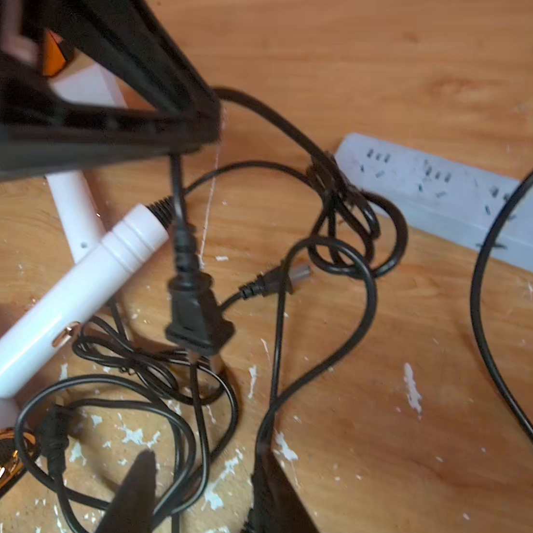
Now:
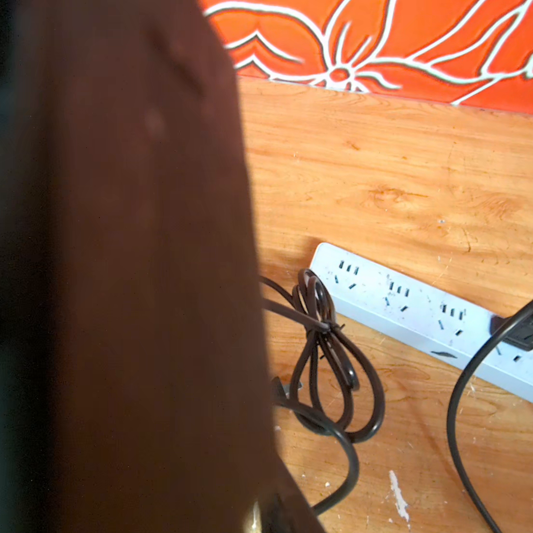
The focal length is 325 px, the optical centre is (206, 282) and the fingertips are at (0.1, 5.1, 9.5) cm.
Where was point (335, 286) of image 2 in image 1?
[360, 175]
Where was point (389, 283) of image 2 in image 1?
[425, 169]
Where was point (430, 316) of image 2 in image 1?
[474, 201]
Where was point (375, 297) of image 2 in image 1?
[405, 184]
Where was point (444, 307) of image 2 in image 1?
[495, 190]
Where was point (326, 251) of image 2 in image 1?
[353, 141]
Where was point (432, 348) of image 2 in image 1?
[477, 240]
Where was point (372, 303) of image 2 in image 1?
[401, 190]
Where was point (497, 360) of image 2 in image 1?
out of view
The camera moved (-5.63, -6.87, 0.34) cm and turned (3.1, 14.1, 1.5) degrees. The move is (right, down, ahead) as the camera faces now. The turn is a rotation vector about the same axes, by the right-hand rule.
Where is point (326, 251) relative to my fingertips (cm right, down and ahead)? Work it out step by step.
In image 1: (353, 141)
Lens distortion: small, but non-square pixels can throw off triangulation
Estimated depth ~ 28.8 cm
Right of the camera ~ 10.7 cm
Down from the camera ~ -2.5 cm
Offset = (right, down, depth) - fingertips = (10.7, -2.5, 28.8) - (0.1, 5.1, 9.5) = (10.6, -7.6, 19.3) cm
If I closed now, would that point be between the fingertips? no
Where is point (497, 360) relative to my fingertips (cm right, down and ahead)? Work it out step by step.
In image 1: out of view, so can't triangulate
Estimated depth ~ 24.6 cm
Right of the camera ~ 22.1 cm
Down from the camera ~ 5.6 cm
Offset = (right, down, depth) - fingertips = (22.1, 5.6, 24.6) - (0.1, 5.1, 9.5) = (22.0, 0.5, 15.1) cm
If I closed now, would that point be between the fingertips? no
